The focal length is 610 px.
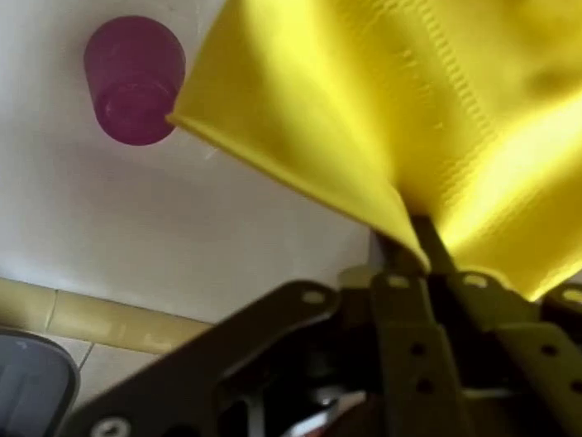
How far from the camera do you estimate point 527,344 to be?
0.327 ft

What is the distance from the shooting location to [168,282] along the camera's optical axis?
1.414 ft

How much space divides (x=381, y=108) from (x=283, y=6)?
0.037m

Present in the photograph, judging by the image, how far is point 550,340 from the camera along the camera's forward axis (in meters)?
0.101

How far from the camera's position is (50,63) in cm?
45.5

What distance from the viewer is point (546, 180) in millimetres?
175

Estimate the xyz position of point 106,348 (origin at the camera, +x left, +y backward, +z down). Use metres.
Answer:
(0.122, -0.404, 0.085)

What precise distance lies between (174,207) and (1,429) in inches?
7.92

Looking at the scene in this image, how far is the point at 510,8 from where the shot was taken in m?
0.157

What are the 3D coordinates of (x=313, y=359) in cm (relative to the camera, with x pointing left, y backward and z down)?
(-0.4, -12.1, 2.8)

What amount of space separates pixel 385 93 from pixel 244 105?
3.9 centimetres

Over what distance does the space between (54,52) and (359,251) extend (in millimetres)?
272

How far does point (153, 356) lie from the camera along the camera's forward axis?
42.1cm

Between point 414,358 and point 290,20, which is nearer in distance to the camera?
point 414,358

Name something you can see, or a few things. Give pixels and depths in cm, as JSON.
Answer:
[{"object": "dark tray", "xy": [31, 372], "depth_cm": 33.1}]

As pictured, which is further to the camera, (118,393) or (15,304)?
(15,304)

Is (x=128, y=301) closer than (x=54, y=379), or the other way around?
(x=54, y=379)

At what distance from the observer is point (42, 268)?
386 mm
